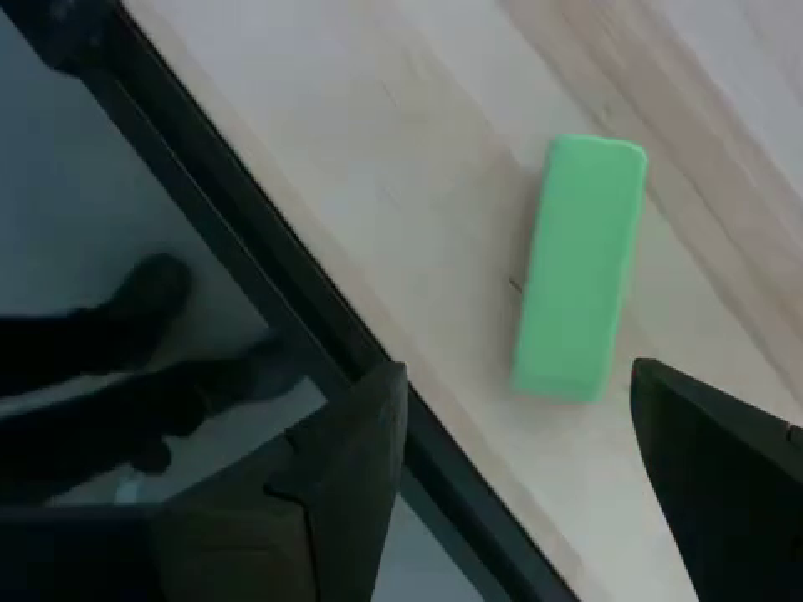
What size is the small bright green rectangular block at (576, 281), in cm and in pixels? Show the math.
True span ≈ 5.7 cm
Endpoints: (557, 396), (601, 139)
Span in pixels = √((601 - 557)² + (396 - 139)²) = 261 px
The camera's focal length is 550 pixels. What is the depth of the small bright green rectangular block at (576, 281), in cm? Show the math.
Depth = focal length × true span / span in pixels = 550 × 5.7 / 261 = 12.0 cm
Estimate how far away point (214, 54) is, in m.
0.134
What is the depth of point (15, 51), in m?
0.139
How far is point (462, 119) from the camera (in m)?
0.127
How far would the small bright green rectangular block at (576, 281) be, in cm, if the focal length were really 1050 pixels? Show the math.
Depth = focal length × true span / span in pixels = 1050 × 5.7 / 261 = 22.9 cm
